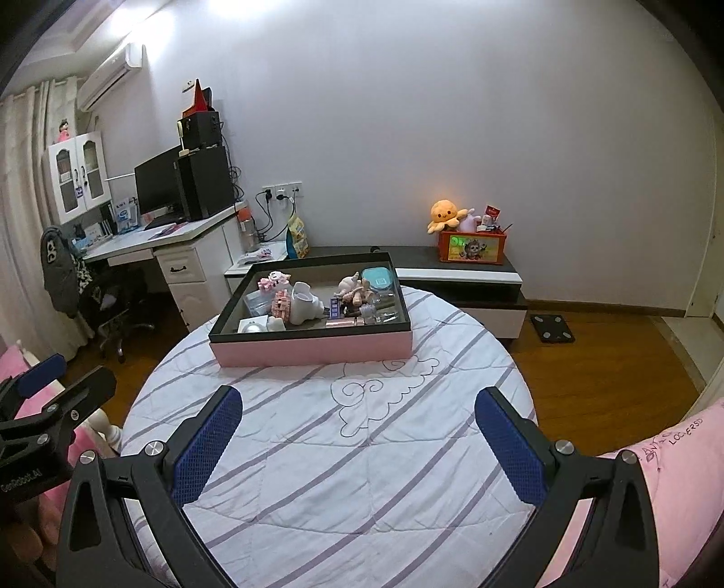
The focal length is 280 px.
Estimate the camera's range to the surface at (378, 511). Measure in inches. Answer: 7.9 in.
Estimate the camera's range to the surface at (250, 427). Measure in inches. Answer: 11.3 in.
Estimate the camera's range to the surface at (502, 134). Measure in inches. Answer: 41.6 in.
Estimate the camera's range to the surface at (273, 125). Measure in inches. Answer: 47.5 in.
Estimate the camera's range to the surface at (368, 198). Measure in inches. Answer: 54.4 in.
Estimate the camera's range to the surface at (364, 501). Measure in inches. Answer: 8.3 in.
